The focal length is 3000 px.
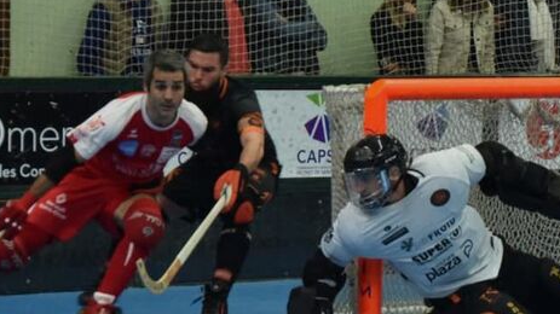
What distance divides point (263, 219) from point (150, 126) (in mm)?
4451

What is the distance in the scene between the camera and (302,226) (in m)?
18.3

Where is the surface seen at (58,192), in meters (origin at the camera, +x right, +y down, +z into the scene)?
(-1.03, 0.17, 13.92)

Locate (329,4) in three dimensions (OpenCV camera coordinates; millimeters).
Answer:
(308, -949, 18612)

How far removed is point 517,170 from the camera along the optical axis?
1307 cm

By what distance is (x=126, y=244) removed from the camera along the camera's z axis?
13.6m

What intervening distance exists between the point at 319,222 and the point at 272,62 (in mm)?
1076

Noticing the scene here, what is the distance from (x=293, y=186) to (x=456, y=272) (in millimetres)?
5028

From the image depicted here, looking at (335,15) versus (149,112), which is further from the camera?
(335,15)

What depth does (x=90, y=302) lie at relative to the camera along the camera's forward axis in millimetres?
13599

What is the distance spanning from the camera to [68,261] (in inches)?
671

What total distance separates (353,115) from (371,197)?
1351mm

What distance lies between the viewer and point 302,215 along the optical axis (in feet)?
59.9

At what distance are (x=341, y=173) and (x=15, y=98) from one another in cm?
311

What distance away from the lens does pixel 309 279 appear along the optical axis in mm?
13492

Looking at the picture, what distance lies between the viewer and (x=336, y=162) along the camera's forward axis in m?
14.2

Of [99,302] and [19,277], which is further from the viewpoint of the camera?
[19,277]

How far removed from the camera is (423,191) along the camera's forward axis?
1286cm

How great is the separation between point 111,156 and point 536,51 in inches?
233

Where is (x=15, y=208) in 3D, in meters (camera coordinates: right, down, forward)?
(-1.22, 0.24, 13.81)

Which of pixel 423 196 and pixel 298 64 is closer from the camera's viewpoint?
pixel 423 196
